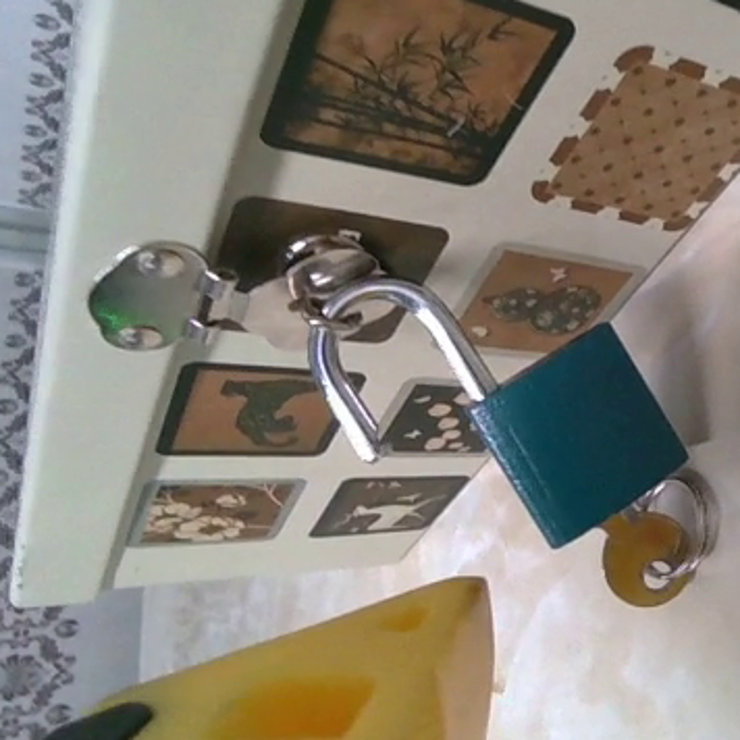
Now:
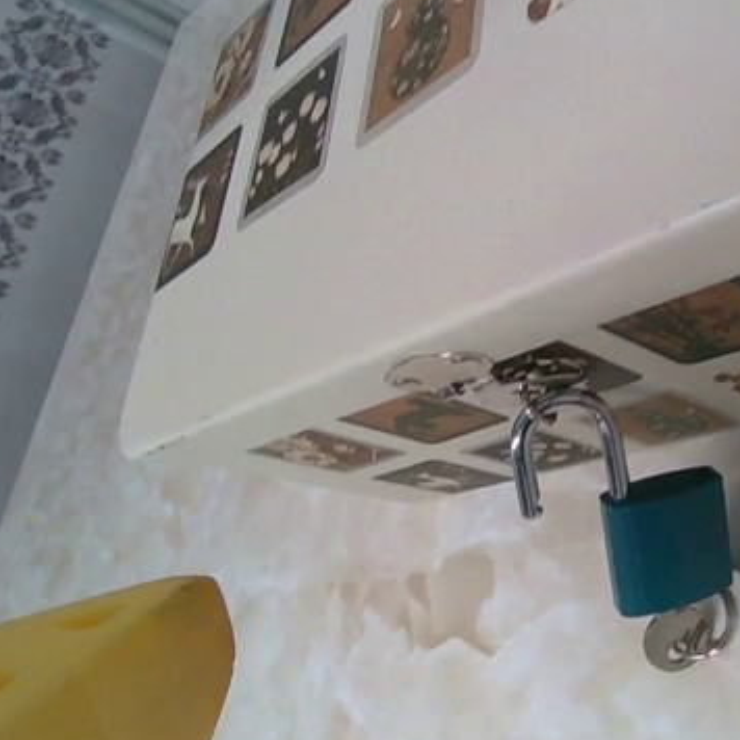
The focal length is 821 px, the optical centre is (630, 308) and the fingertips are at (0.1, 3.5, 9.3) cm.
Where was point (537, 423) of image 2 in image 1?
[339, 337]
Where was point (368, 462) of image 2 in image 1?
[279, 511]
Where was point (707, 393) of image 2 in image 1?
[553, 232]
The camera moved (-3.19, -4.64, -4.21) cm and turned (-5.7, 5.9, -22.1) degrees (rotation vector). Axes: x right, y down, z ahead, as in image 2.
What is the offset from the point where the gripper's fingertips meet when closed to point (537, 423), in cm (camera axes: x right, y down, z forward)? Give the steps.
Match in image 1: (339, 337)
Lens distortion: small
Without the rotation = (339, 337) rotated by (5.7, -5.9, 22.1) degrees = (266, 122)
Disparity in y = 122 - 423 = -301 px
Pixels from centre = 122 - 308 = -186 px
Depth = (focal length × move down - pixels from centre × move ahead) / disparity = (821 × (-4.64) - (-186) × (-4.21)) / (-301) = (-3809.44 - 783.06) / (-301) = -4592.5 / (-301) = 15.3 cm
Right of the camera = (x - centre x) × depth / focal length = (537 - 630) × 15.3 / 821 = -1.7 cm
Down from the camera = (y - centre y) × depth / focal length = (423 - 308) × 15.3 / 821 = 2.1 cm
From the fingertips = (right, down, depth) - fingertips = (-1.7, 2.1, 15.3) - (0.1, 3.5, 9.3) = (-1.8, -1.4, 6.0) cm
If I closed now, would that point be between the fingertips? no
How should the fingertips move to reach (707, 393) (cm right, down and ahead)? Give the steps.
Match in image 1: (553, 232)
Lens distortion: small
Without the rotation = (553, 232) rotated by (5.7, -5.9, 22.1) degrees = (518, 108)
Disparity in y = 108 - 393 = -285 px
Pixels from centre = 108 - 308 = -200 px
Depth = (focal length × move down - pixels from centre × move ahead) / disparity = (821 × (-4.64) - (-200) × (-4.21)) / (-285) = (-3809.44 - 842) / (-285) = -4651.44 / (-285) = 16.3 cm
Right of the camera = (x - centre x) × depth / focal length = (707 - 630) × 16.3 / 821 = 1.5 cm
Down from the camera = (y - centre y) × depth / focal length = (393 - 308) × 16.3 / 821 = 1.7 cm
From the fingertips = (right, down, depth) - fingertips = (1.5, 1.7, 16.3) - (0.1, 3.5, 9.3) = (1.4, -1.8, 7.0) cm
If I closed now, would that point be between the fingertips? no
